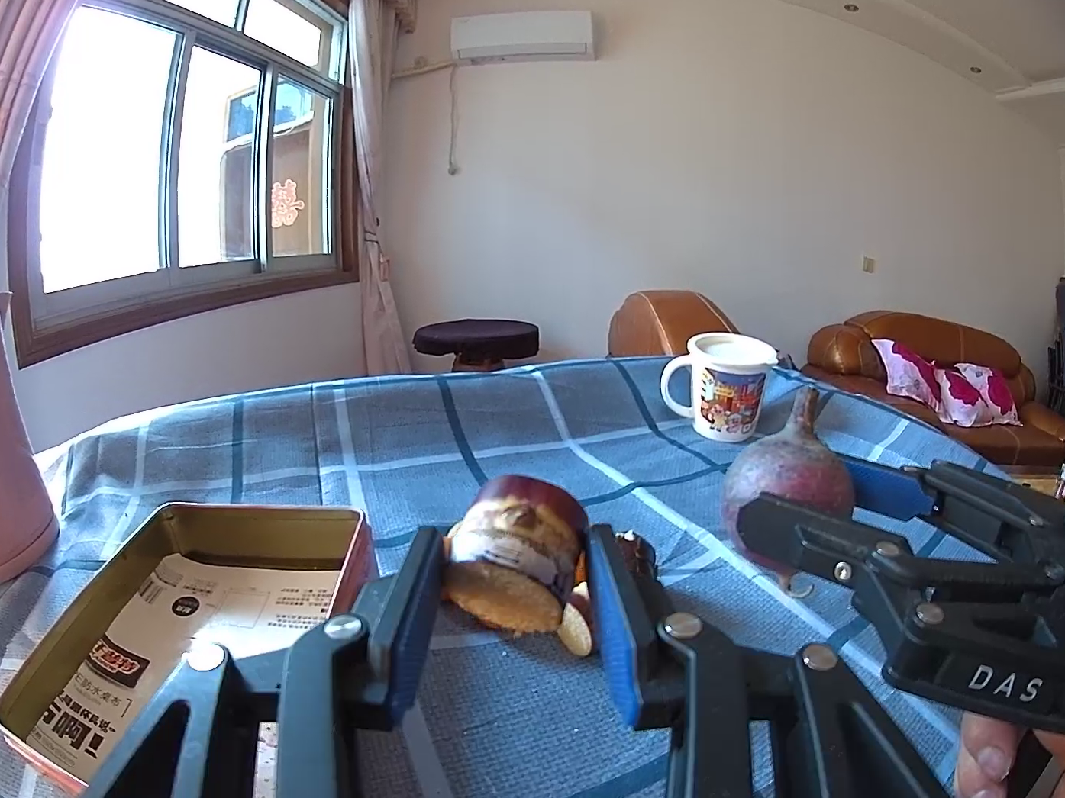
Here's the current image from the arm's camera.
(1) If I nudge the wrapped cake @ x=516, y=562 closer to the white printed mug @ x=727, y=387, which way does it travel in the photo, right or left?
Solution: Right.
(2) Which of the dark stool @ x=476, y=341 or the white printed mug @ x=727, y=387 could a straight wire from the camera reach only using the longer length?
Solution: The dark stool.
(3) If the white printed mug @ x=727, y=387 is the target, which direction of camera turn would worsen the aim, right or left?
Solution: Left.
